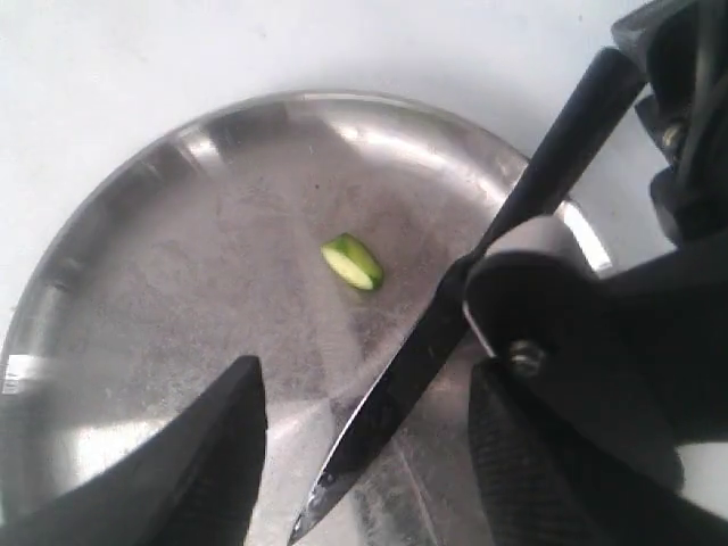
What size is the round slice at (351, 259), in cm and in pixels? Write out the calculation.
True size ~ 2.7 cm
Opposite edges: (331, 240), (378, 286)
Size in the image = sqrt((378 - 331)**2 + (286 - 240)**2) = 66 px
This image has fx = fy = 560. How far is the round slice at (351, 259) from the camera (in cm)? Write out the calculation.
Depth = focal length * true size / size in the image = 560 * 2.7 / 66 = 22.9 cm
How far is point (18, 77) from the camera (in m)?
0.26
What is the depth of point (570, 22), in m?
0.26
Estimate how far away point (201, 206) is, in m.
0.24
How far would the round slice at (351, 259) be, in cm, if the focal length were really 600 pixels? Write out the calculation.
Depth = focal length * true size / size in the image = 600 * 2.7 / 66 = 24.5 cm
